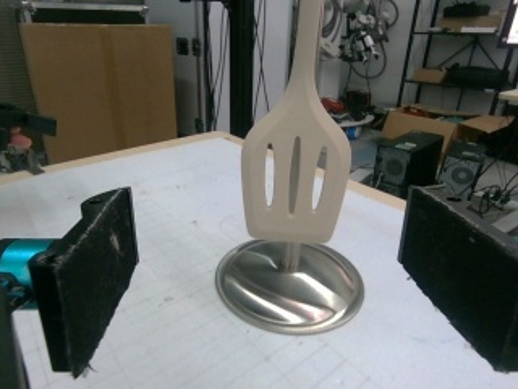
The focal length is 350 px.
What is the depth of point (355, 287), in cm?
33.8
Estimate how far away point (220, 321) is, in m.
0.31
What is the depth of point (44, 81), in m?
1.73
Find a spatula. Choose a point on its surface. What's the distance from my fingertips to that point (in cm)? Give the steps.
Where the fingertips would meet: at (259, 214), depth ≈ 11.2 cm
Spatula: at (297, 133), depth ≈ 24.5 cm
Forward = object depth − fingertip depth = 24.5 − 11.2 = 13.3 cm
Right of the fingertips ≈ 3.7 cm
Down from the fingertips ≈ -4.8 cm
Straight-line distance = √(forward² + right² + down²) = √(13.3² + 3.7² + (-4.8)²) = 14.6 cm
